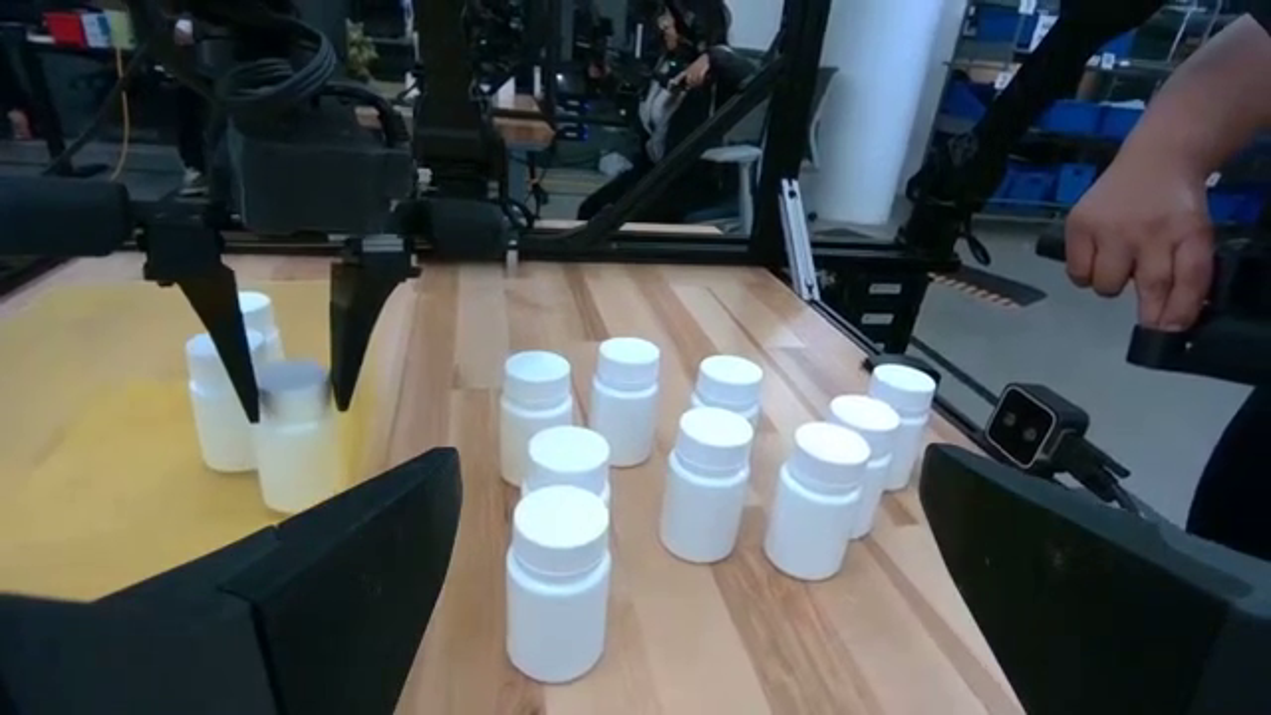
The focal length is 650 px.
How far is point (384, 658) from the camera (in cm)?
8.2
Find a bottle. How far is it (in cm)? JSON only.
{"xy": [559, 555], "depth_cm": 22.7}
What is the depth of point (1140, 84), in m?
4.055
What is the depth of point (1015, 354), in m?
2.613
